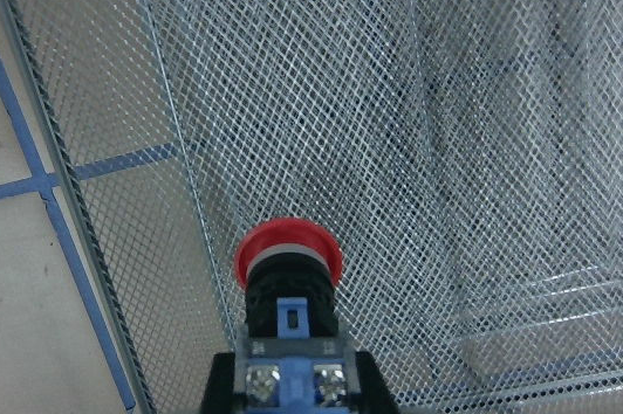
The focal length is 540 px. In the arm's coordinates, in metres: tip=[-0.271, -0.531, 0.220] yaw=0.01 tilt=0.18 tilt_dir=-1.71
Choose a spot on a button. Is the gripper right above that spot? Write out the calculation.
Button: at (286, 261)
Where the gripper would land: (276, 190)
Gap right in the image ≈ -0.001 m
Gap up in the image ≈ 0.027 m (measured in the arm's xy plane; from this camera angle, the point appears below the landing spot)
Image right, in the arm's axes = (cos(yaw), sin(yaw)) = (cos(0.01), sin(0.01)) = (1.000, 0.010)
Image up, in the arm's axes = (-sin(yaw), cos(yaw)) = (-0.010, 1.000)
Move = gap right × image right + gap up × image up = -0.001 × (1.000, 0.010) + 0.027 × (-0.010, 1.000) = (-0.001, 0.027) m
Goal = tip + move = (-0.271, -0.531) + (-0.001, 0.027) = (-0.272, -0.504) m
Length of the move = √((-0.001)² + 0.027²) = 0.027 m
Lined up (within 0.02 m)? 0.027 ≥ 0.02, so no
